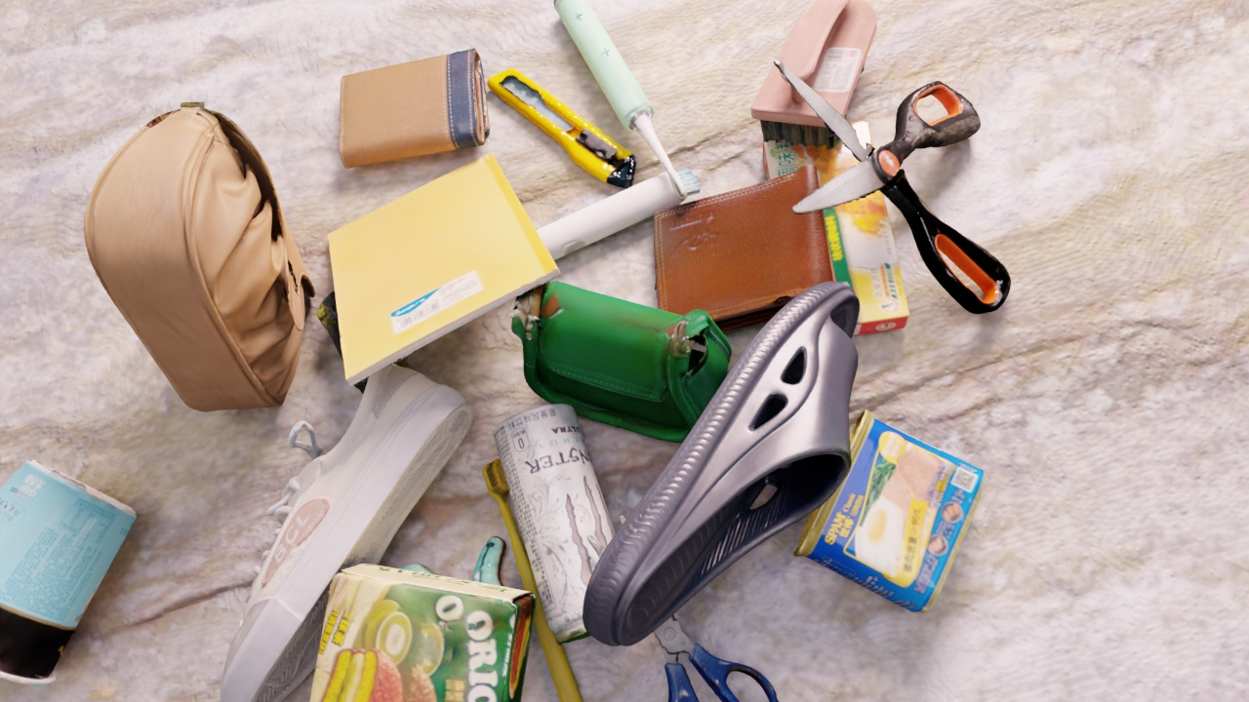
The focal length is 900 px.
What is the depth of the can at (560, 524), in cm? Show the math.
Edge pixels: (517, 413), (586, 635)
Real size across the line of sight ~ 15.1 cm
Size in the image = sqrt((586 - 517)**2 + (635 - 413)**2) = 232 px
Distance from the camera = focal length * real size / size in the image = 900 * 15.1 / 232 = 58.6 cm
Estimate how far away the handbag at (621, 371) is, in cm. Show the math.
Edge pixels: (511, 329), (727, 373)
Real size across the line of sight ~ 14.2 cm
Size in the image = sqrt((727 - 511)**2 + (373 - 329)**2) = 220 px
Distance from the camera = focal length * real size / size in the image = 900 * 14.2 / 220 = 58.1 cm
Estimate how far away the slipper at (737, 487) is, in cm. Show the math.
Edge pixels: (855, 294), (609, 645)
Real size across the line of sight ~ 25.4 cm
Size in the image = sqrt((855 - 609)**2 + (645 - 294)**2) = 429 px
Distance from the camera = focal length * real size / size in the image = 900 * 25.4 / 429 = 53.3 cm
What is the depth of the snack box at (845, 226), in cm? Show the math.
Edge pixels: (782, 140), (892, 331)
Real size across the line of sight ~ 15.7 cm
Size in the image = sqrt((892 - 782)**2 + (331 - 140)**2) = 220 px
Distance from the camera = focal length * real size / size in the image = 900 * 15.7 / 220 = 64.2 cm
